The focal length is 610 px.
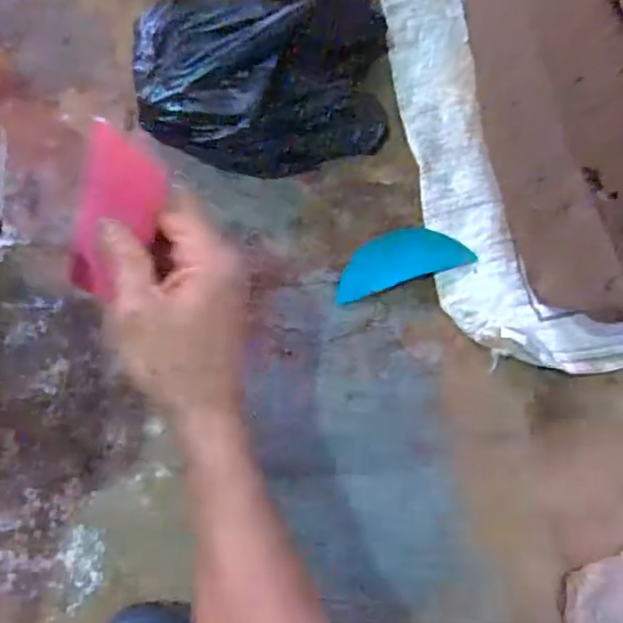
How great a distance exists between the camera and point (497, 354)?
1.564 feet

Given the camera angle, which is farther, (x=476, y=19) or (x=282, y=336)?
(x=476, y=19)

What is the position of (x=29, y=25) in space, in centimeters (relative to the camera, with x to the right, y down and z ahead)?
(-21.6, -21.9, 47.2)

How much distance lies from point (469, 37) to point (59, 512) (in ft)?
1.675

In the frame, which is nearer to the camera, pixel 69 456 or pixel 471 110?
pixel 69 456

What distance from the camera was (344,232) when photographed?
0.500 m

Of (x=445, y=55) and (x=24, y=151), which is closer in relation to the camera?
(x=24, y=151)

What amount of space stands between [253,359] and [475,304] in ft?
0.616

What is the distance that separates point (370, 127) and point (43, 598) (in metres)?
0.444

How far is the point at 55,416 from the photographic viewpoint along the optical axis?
45.8cm

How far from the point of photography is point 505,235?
1.716 feet

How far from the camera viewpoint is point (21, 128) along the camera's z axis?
46.4cm

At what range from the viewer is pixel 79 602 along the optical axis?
0.444 meters

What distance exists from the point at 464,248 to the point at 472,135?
97mm

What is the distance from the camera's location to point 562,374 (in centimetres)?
49.4

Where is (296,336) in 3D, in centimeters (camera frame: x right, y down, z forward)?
(-1.2, 2.0, 48.7)

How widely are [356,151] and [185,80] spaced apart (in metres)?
0.144

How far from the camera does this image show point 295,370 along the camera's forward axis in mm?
483

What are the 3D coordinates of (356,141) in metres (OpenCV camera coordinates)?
(0.036, -0.139, 0.504)

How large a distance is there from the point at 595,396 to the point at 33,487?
45.6 cm

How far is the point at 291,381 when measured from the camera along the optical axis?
1.579 feet
